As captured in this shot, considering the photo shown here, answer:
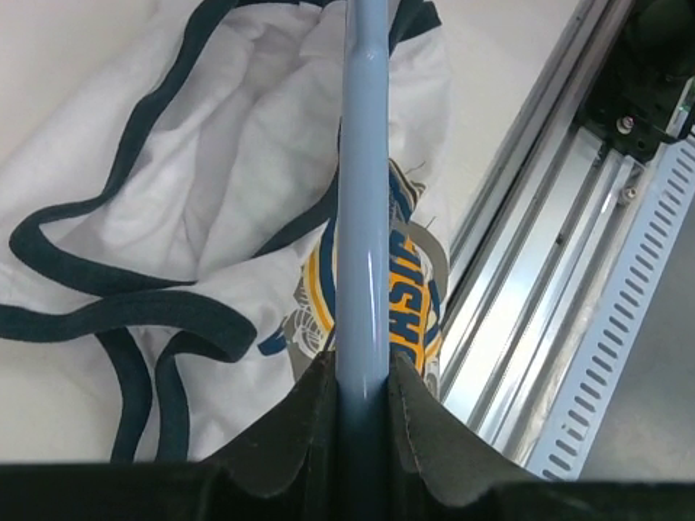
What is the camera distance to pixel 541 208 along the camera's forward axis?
0.41 m

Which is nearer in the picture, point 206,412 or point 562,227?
point 206,412

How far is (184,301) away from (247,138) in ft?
0.36

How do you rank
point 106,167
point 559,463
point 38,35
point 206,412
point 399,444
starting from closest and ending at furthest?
point 399,444 → point 206,412 → point 106,167 → point 38,35 → point 559,463

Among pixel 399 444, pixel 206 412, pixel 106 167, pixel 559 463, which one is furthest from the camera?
pixel 559 463

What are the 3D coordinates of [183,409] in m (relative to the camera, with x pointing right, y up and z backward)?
(-0.081, -0.074, -0.276)

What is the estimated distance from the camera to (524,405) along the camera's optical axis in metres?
0.37

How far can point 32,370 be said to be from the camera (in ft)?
0.99

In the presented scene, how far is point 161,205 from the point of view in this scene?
29.9cm

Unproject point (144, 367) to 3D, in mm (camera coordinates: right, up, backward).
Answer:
(-99, -52, -274)

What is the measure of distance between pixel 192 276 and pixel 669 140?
0.37m

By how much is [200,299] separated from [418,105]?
0.22 m

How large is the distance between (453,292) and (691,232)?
214 millimetres

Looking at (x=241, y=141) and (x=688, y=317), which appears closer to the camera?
(x=241, y=141)

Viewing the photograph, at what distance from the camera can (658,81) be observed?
1.467 ft

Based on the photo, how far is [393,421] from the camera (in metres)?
0.10

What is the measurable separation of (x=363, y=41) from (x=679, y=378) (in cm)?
38.5

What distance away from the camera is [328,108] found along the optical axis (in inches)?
13.24

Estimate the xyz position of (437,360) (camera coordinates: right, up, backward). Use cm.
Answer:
(5.3, -5.9, -32.8)

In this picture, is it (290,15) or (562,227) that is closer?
(290,15)

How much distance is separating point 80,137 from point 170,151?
0.163ft

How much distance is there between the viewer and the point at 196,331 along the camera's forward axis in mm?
235

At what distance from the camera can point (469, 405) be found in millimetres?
363
